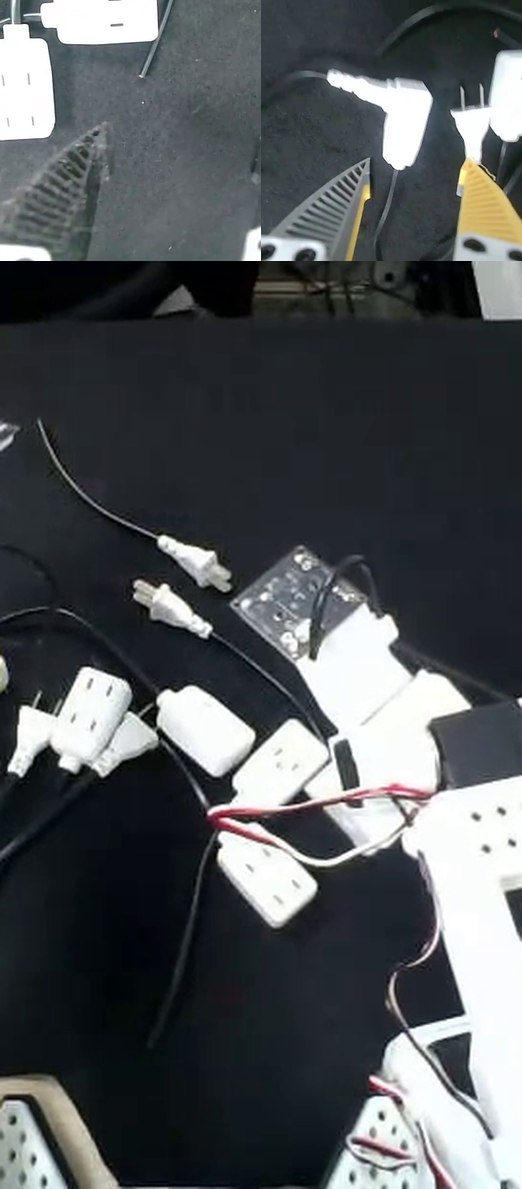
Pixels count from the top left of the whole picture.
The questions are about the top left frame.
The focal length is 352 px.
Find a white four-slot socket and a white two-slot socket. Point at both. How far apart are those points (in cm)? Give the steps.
White four-slot socket: pixel (18, 87), depth ≈ 17.1 cm
White two-slot socket: pixel (100, 11), depth ≈ 16.8 cm
Offset across the image ≈ 5.4 cm
Depth offset = 17.1 − 16.8 = 0.3 cm
Straight-line distance = √(offset across the image² + depth offset²) = √(5.4² + 0.3²) = 5.4 cm
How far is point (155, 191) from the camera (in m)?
0.213
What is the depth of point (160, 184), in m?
0.213
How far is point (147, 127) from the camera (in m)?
0.204
